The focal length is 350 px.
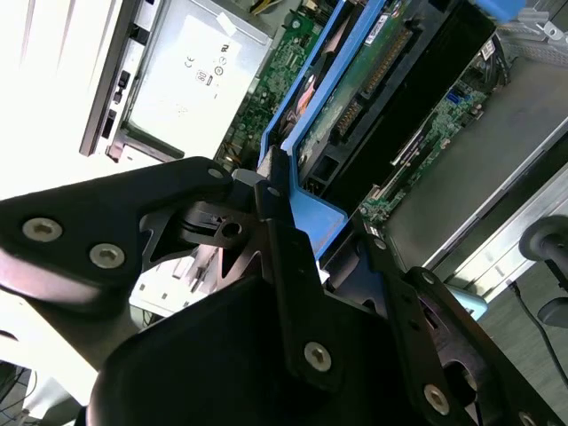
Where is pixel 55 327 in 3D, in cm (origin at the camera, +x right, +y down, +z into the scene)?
(-4.0, 2.1, 6.2)

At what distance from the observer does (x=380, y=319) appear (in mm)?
91

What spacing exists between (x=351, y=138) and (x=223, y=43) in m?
0.179

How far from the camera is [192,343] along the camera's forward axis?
63 millimetres

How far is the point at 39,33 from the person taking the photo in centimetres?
25.7

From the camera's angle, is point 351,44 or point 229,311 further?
point 351,44

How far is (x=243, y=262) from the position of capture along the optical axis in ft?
0.331

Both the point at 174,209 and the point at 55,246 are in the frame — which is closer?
the point at 55,246

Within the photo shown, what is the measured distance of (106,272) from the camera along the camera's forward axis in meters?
0.065

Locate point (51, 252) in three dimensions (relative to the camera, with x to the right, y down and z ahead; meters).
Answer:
(-0.042, 0.008, 0.063)

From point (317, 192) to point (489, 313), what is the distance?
6.645 feet

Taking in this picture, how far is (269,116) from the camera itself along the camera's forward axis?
43.1 cm

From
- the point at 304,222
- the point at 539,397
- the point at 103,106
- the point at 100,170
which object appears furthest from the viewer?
the point at 100,170

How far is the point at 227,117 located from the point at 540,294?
6.519 feet

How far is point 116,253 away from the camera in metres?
0.069

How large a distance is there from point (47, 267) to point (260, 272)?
0.149 feet

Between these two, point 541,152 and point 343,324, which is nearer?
point 343,324

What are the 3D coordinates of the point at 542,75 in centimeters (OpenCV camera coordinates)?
(26.0, -13.5, 34.8)

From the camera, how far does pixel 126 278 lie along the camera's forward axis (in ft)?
0.217

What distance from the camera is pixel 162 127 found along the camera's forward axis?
29.4 centimetres

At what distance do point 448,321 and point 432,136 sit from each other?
0.383 meters

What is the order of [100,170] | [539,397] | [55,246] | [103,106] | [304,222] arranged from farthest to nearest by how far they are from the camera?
[100,170], [103,106], [304,222], [539,397], [55,246]

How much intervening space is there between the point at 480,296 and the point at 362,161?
0.560 meters
